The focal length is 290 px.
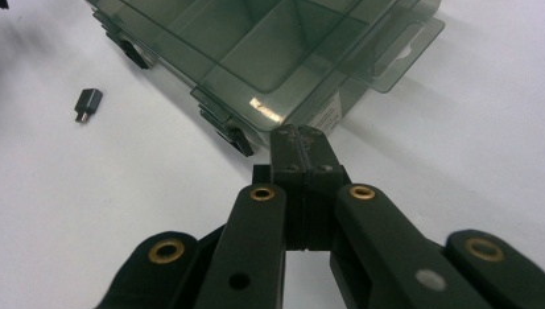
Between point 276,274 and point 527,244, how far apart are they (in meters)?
0.114

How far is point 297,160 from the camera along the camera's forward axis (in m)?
0.084

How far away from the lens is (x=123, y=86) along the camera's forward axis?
8.47 inches

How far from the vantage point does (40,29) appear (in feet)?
0.949

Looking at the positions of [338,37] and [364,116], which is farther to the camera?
[364,116]

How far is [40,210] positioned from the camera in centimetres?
18.9

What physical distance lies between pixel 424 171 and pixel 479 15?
9.8 cm

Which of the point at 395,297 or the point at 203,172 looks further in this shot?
the point at 203,172

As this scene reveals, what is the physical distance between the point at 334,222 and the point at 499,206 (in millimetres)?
84

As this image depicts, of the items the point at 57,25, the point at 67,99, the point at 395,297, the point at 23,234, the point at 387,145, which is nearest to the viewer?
the point at 395,297

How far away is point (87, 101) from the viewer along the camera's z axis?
208 millimetres

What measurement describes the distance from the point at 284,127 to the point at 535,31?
0.460 ft

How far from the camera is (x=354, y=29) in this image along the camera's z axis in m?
0.117

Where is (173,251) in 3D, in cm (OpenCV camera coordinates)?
(-2.1, 2.1, 6.2)

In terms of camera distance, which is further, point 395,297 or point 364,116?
point 364,116

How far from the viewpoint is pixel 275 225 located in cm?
6.3

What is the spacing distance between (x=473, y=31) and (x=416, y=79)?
0.138 ft

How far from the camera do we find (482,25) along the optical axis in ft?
0.500

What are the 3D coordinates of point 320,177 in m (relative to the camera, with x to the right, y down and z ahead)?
(0.013, 0.006, 0.078)

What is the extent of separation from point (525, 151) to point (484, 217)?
35 mm

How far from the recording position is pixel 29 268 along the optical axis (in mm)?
172

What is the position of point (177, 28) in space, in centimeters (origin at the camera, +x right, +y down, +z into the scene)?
(-5.2, -7.0, 15.9)

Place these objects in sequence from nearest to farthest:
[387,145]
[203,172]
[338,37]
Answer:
[338,37] → [387,145] → [203,172]
